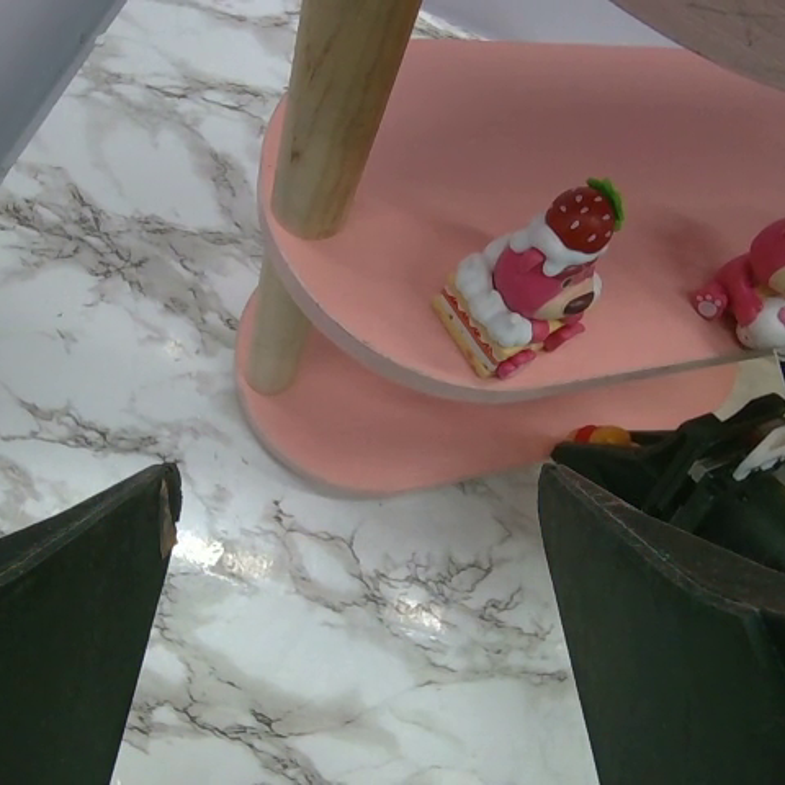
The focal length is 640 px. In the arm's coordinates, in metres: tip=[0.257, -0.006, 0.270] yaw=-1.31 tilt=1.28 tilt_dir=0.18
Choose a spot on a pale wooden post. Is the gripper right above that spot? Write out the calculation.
Pale wooden post: at (352, 41)
Going straight down, the gripper lands at: (260, 594)
Gap right in the image ≈ -0.009 m (measured parallel to the ground, though from here the point appears right of the landing spot)
Gap up in the image ≈ 0.110 m
Image right, in the arm's axes = (cos(yaw), sin(yaw)) = (cos(-1.31), sin(-1.31)) = (0.258, -0.966)
Image up, in the arm's axes = (-sin(yaw), cos(yaw)) = (0.966, 0.258)
Move = gap right * image right + gap up * image up = -0.009 * (0.258, -0.966) + 0.110 * (0.966, 0.258) = (0.104, 0.037) m
New position = tip + move = (0.257, -0.006) + (0.104, 0.037) = (0.361, 0.031) m
Length of the move = sqrt(0.104^2 + 0.037^2) = 0.110 m
Lined up (within 0.02 m)? 0.110 >= 0.02, so no
